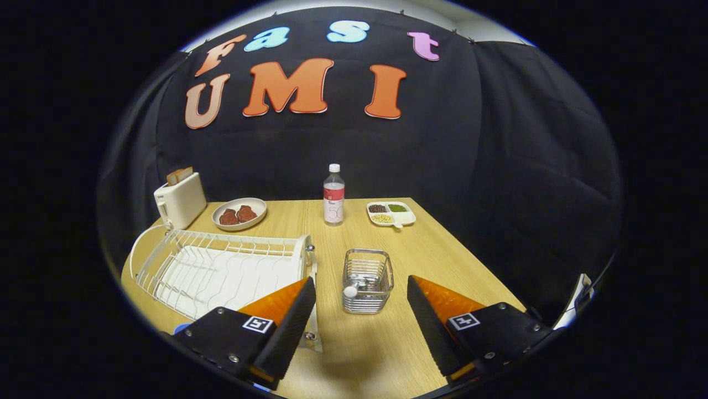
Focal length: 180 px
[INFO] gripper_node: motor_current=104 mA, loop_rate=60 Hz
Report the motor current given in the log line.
The motor current is 104 mA.

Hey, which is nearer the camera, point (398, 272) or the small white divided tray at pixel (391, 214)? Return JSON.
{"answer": "point (398, 272)"}

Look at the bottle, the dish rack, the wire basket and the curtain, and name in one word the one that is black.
Curtain

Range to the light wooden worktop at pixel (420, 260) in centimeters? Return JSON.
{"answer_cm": 38.8}

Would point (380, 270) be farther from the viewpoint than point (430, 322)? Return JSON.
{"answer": true}

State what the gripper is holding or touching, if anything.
Nothing; its jaws are open and empty.

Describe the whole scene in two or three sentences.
A fisheye view shows a light wooden table with a white dish rack, a metal wire basket, a bottle, a toaster with bread in it, a round dish of brown food and a small divided tray. Behind the table hangs a black curtain with colourful letters spelling "Fast UMI". Two black and orange gripper jaws reach in from the bottom of the picture.

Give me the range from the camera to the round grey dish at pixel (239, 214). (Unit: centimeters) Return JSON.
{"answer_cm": 49.2}

